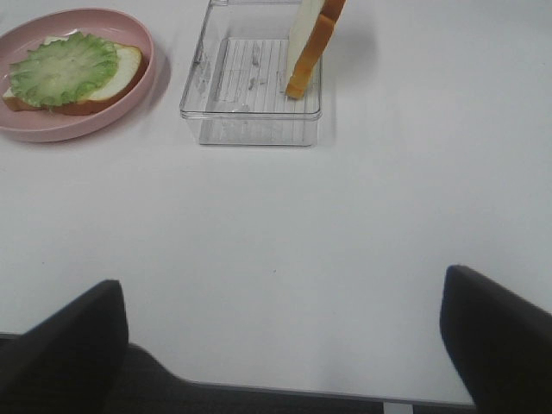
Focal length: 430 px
[INFO] the surface at (216, 318) distance from viewpoint: 0.326 m.
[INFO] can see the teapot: No.
[INFO] measured depth of the bread tray: 0.394 m.
